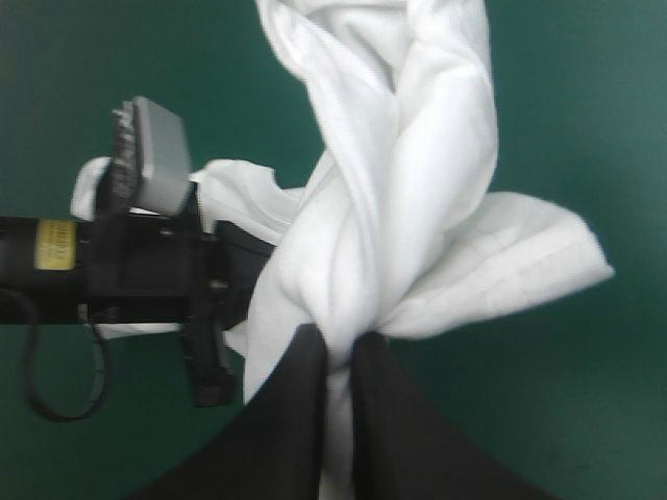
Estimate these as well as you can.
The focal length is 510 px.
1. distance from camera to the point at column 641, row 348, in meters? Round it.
about 0.24 meters
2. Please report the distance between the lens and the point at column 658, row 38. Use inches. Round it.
about 10 inches
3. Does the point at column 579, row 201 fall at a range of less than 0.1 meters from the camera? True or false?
false
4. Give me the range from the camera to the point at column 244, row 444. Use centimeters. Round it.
about 7 centimeters
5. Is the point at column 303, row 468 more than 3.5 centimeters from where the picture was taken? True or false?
true
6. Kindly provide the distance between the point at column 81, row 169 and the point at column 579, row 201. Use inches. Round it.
about 19 inches
